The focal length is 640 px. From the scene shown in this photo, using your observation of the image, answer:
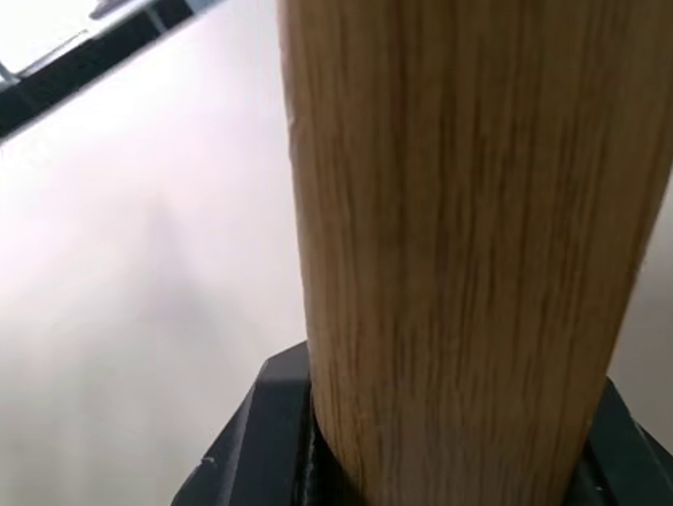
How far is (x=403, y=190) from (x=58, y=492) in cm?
19.6

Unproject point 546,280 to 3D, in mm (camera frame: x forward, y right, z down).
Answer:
(54, 18, 2)

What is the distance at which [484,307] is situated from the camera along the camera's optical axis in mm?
55

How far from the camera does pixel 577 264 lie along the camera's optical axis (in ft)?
0.176

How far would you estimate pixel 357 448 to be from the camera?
6.4 centimetres

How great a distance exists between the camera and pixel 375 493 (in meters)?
0.067

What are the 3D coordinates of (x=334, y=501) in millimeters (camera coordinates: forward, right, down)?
(70, 0, 28)

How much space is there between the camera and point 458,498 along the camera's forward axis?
66 millimetres

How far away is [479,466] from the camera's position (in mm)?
63

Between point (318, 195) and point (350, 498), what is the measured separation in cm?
3.5

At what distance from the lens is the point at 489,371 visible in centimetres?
5.7

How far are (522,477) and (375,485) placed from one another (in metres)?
0.016

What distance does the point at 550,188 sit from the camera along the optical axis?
52 mm

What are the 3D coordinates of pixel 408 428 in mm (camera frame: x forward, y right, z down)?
(61, 7, 17)

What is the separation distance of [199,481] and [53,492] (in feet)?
0.558

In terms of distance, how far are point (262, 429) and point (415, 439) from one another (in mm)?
16

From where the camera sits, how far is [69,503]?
0.638 feet
